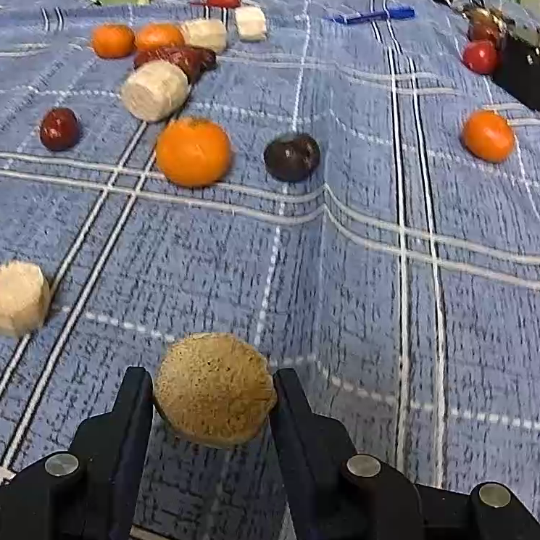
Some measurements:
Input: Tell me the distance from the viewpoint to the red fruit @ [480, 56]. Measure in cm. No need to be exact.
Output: 29 cm
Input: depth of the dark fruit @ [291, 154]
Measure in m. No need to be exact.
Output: 0.21 m
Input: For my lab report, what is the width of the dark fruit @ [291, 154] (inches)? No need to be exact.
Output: 1 in
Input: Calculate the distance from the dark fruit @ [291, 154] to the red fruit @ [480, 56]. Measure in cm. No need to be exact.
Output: 24 cm
